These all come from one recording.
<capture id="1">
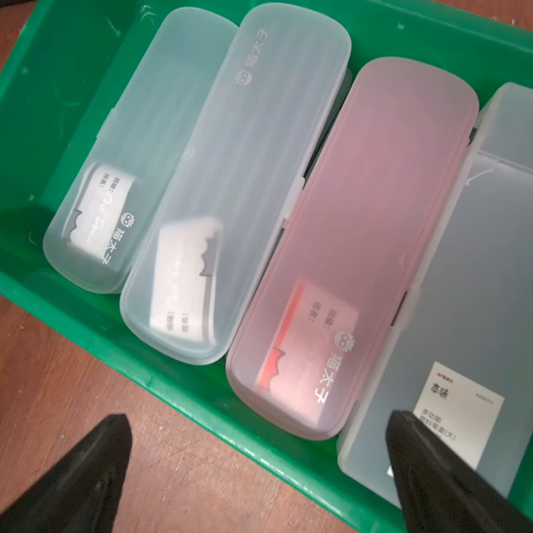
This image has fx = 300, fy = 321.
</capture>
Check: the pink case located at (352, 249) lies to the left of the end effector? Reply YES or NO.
NO
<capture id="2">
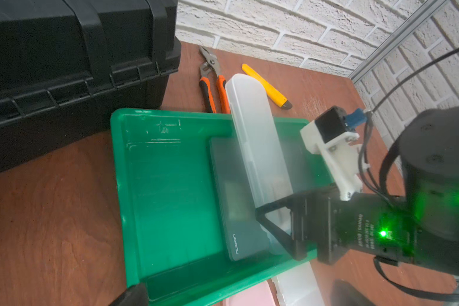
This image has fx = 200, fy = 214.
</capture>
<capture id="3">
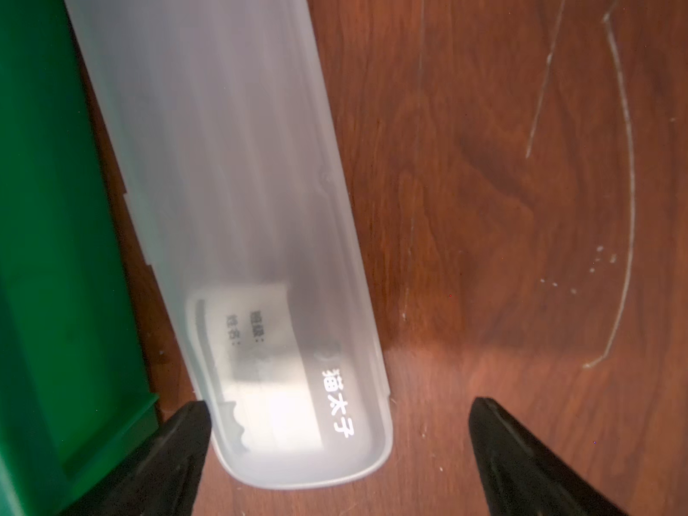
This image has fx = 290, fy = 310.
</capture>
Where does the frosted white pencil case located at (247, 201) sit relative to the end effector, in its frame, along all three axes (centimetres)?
3.8 centimetres left, 5.5 centimetres up, 4.5 centimetres forward
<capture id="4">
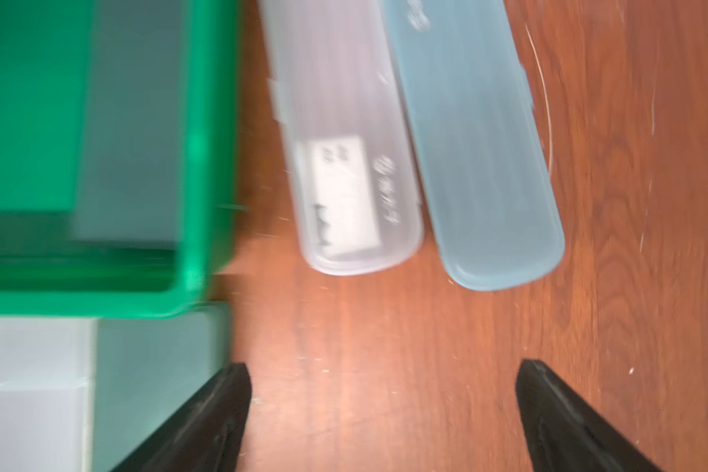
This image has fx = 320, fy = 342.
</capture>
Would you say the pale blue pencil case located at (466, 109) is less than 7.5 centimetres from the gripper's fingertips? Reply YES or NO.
NO
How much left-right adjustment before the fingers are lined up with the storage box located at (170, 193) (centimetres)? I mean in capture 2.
10.7 centimetres left
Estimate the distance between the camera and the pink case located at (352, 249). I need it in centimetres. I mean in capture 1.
17.3 centimetres
